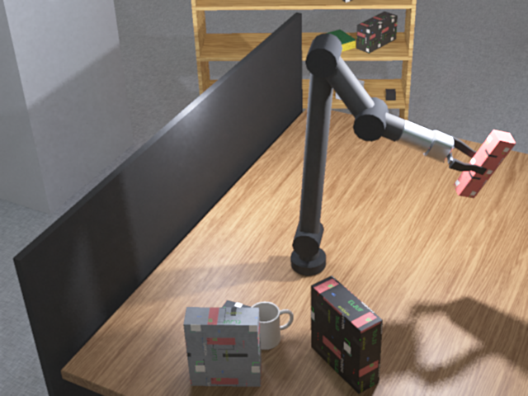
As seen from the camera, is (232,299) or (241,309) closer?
(241,309)

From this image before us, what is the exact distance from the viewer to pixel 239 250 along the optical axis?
2361 mm

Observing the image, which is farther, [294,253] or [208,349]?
[294,253]

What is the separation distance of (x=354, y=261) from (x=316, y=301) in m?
0.383

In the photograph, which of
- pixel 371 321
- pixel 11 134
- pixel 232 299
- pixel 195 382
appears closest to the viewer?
pixel 371 321

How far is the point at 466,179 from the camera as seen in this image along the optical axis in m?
2.025

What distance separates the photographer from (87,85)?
3.579 meters

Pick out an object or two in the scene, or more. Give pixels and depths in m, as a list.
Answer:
- mug (271,323): 2.013 m

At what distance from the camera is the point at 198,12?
3237mm

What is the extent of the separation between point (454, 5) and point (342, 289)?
11.776 ft

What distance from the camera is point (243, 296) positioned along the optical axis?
221.0 centimetres

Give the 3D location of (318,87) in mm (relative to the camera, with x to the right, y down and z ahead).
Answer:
(121, -246, 1957)

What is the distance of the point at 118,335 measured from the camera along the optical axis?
6.930ft

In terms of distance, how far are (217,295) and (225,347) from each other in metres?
0.331

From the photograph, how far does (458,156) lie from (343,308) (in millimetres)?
991

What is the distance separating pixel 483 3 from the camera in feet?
16.832

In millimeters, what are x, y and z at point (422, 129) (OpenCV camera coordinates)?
(357, -155, 1964)

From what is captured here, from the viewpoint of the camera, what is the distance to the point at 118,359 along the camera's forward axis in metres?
2.048
